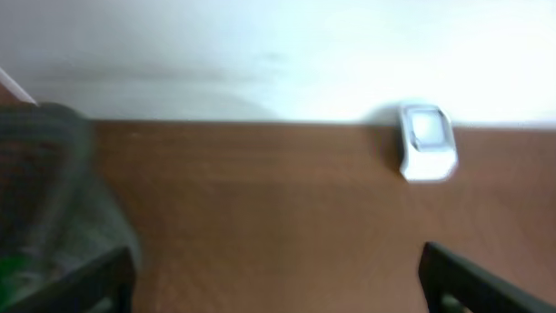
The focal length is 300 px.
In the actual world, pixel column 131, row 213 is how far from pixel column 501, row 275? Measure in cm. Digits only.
65.0

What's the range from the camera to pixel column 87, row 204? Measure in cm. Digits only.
32.5

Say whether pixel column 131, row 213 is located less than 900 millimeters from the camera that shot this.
Yes.

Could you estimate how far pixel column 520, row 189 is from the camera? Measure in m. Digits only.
0.572

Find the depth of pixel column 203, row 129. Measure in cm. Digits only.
65.0

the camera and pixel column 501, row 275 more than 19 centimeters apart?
Yes.

